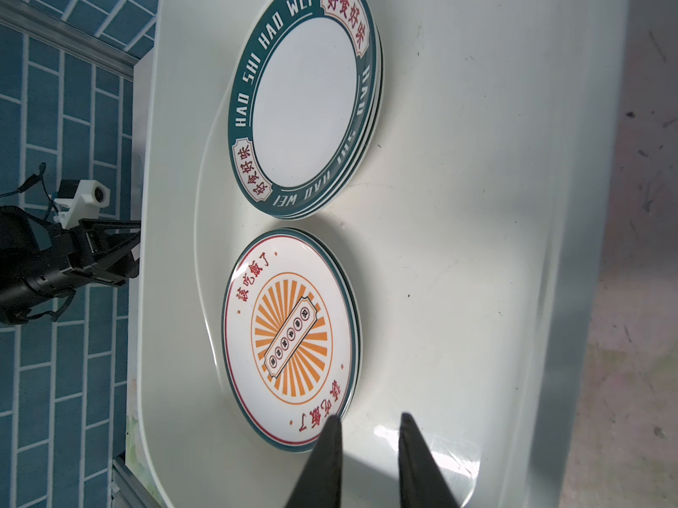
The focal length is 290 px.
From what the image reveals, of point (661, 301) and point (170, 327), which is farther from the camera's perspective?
point (170, 327)

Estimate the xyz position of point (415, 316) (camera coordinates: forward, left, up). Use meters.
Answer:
(0.200, -0.055, -0.042)

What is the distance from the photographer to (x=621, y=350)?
0.132 metres

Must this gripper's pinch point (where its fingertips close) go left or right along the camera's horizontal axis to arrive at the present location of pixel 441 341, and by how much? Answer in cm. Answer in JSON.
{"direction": "right", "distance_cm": 6.2}

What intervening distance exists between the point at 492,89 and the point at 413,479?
0.198 metres

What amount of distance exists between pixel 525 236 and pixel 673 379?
91 millimetres

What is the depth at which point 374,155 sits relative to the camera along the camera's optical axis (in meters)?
0.227

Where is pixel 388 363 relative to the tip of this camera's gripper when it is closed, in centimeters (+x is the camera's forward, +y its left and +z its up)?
(12.0, -3.1, -2.5)

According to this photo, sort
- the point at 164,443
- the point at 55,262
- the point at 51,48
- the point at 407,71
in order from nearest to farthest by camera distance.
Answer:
the point at 407,71, the point at 164,443, the point at 55,262, the point at 51,48

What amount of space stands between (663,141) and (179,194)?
35.7 cm

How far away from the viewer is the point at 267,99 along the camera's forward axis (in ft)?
0.942

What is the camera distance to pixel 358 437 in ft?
0.745

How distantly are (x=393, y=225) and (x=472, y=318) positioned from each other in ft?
0.271

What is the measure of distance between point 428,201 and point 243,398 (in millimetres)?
249

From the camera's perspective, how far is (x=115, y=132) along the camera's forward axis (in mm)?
617

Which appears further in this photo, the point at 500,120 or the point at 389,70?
the point at 389,70

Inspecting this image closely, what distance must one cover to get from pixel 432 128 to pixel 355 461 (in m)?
0.248

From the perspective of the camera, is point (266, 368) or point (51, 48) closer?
point (266, 368)

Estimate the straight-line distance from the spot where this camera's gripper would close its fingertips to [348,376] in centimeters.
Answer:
12.2

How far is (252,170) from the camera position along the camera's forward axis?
0.964ft

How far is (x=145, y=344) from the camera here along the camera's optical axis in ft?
0.925

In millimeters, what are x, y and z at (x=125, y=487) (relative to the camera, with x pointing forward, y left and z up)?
(561, 400, -413)

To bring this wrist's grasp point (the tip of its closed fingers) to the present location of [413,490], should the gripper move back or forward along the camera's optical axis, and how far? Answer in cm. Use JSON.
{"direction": "back", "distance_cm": 3.1}

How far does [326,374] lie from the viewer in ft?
0.758

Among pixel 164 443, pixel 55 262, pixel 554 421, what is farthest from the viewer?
pixel 55 262

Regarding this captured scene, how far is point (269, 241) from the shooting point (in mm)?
274

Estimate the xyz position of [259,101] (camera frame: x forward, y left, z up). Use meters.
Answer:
(0.294, 0.076, 0.140)
